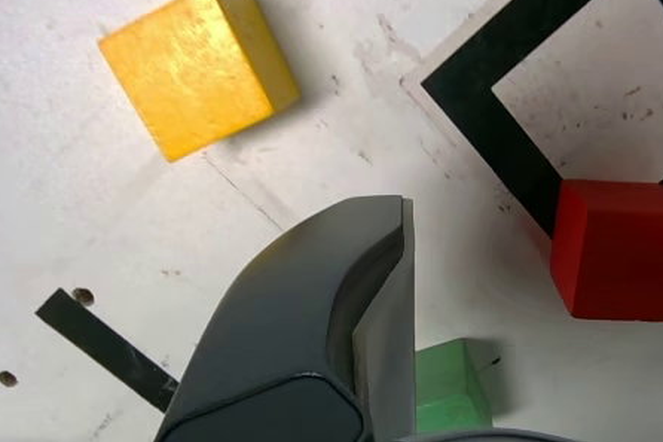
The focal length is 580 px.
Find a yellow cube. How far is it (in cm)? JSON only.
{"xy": [199, 66], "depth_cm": 18.1}
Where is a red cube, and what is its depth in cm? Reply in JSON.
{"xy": [629, 238], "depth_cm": 19.5}
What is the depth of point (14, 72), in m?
0.218
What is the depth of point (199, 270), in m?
0.249
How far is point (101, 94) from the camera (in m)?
0.220
